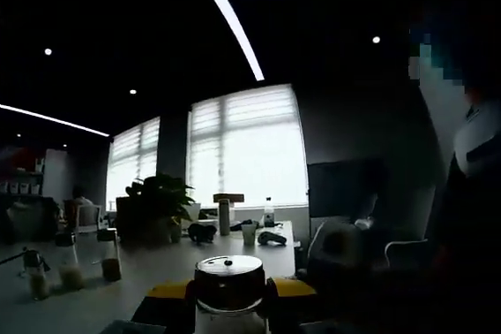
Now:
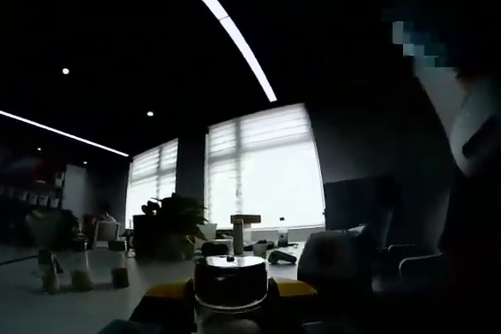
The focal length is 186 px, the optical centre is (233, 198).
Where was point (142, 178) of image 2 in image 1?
[123, 158]
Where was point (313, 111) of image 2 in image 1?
[300, 93]
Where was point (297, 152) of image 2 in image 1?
[282, 132]
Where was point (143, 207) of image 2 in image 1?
[127, 188]
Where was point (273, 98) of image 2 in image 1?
[261, 77]
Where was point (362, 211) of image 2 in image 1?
[348, 193]
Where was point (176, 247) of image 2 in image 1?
[163, 231]
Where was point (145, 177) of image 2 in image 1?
[125, 157]
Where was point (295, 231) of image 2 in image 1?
[279, 210]
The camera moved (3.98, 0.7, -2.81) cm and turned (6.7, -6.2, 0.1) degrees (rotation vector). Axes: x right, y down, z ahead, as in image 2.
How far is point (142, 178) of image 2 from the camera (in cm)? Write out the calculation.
Same point in image 1: (123, 158)
Lens distortion: too large to triangulate
Depth ≈ 371.3 cm
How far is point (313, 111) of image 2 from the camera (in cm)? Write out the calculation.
Same point in image 1: (300, 93)
Lens distortion: too large to triangulate
Depth ≈ 223.7 cm
